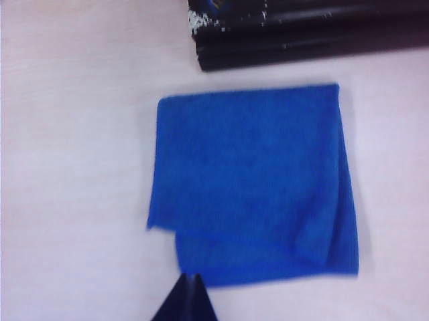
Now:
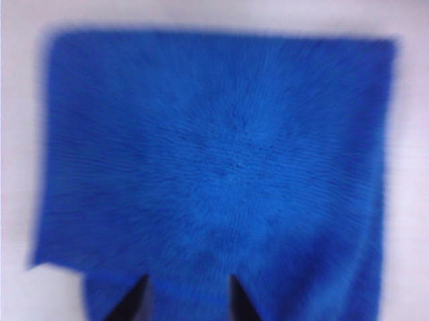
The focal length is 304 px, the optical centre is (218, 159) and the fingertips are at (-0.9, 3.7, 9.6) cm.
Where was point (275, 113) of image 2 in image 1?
[275, 128]
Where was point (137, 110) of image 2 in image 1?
[203, 134]
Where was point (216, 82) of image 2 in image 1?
[242, 116]
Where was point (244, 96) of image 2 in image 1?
[258, 121]
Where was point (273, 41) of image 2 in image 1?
[270, 92]
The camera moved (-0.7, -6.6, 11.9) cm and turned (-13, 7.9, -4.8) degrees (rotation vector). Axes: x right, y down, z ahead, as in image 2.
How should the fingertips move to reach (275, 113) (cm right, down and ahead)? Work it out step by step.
Match in image 1: (275, 128)
Lens distortion: small
Corrected for the turn = (275, 128) rotated by (13, -7.9, 4.8) degrees = (239, 60)
Disparity in y = 60 - 113 = -53 px
Pixels from centre = 60 - 159 = -99 px
Depth = (focal length * move down - pixels from centre * move ahead) / disparity = (304 * (-6.6) - (-99) * 11.9) / (-53) = (-2006.4 - (-1178.1)) / (-53) = -828.3 / (-53) = 15.6 cm
Right of the camera = (x - centre x) * depth / focal length = (275 - 218) * 15.6 / 304 = 2.9 cm
Down from the camera = (y - centre y) * depth / focal length = (113 - 159) * 15.6 / 304 = -2.4 cm
From the fingertips = (right, down, depth) - fingertips = (2.9, -2.4, 15.6) - (-0.9, 3.7, 9.6) = (3.8, -6.1, 6.0) cm
Is that point where the fingertips would close? no
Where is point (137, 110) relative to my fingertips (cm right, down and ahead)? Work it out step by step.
Match in image 1: (203, 134)
Lens distortion: small
Corrected for the turn = (203, 134) rotated by (13, -7.9, 4.8) degrees = (164, 58)
Disparity in y = 58 - 110 = -52 px
Pixels from centre = 58 - 159 = -101 px
Depth = (focal length * move down - pixels from centre * move ahead) / disparity = (304 * (-6.6) - (-101) * 11.9) / (-52) = (-2006.4 - (-1201.9)) / (-52) = -804.5 / (-52) = 15.5 cm
Right of the camera = (x - centre x) * depth / focal length = (137 - 218) * 15.5 / 304 = -4.1 cm
Down from the camera = (y - centre y) * depth / focal length = (110 - 159) * 15.5 / 304 = -2.5 cm
From the fingertips = (right, down, depth) - fingertips = (-4.1, -2.5, 15.5) - (-0.9, 3.7, 9.6) = (-3.2, -6.2, 5.9) cm
Is that point where the fingertips would close? no
